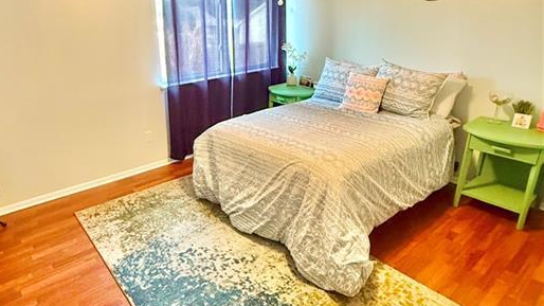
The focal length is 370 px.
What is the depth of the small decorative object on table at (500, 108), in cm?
290.0
